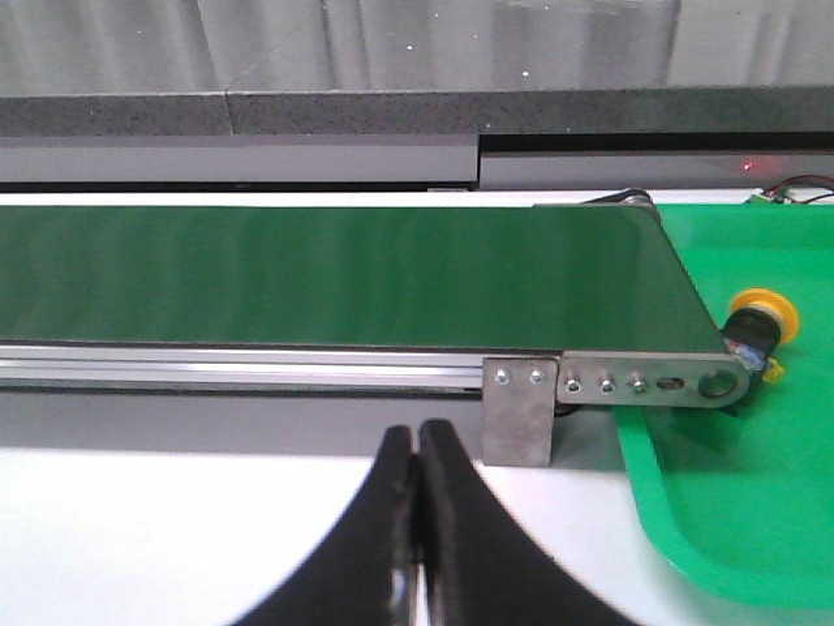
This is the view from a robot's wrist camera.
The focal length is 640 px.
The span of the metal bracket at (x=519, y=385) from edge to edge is 32 millimeters.
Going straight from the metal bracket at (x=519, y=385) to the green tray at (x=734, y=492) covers 114 millimeters.
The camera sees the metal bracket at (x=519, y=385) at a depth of 298 millimeters.
